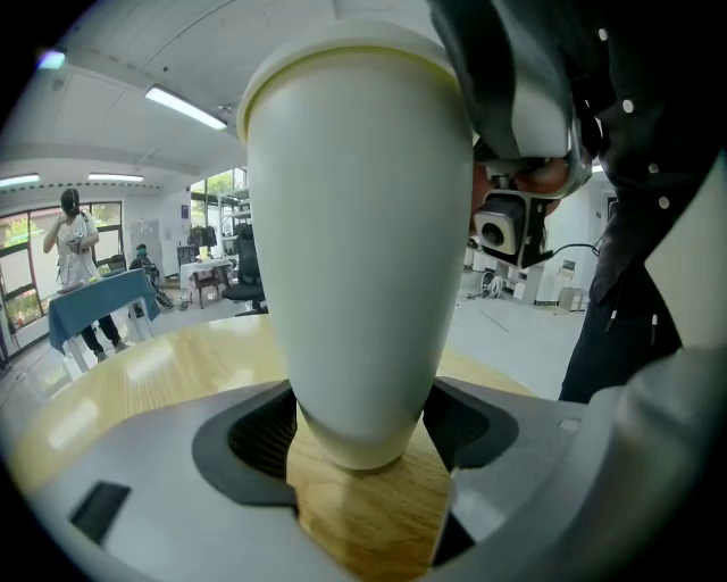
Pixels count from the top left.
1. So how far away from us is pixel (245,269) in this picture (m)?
About 1.74 metres.
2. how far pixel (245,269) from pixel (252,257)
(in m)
About 0.16 metres.
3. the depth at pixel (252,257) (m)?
About 1.74 metres.
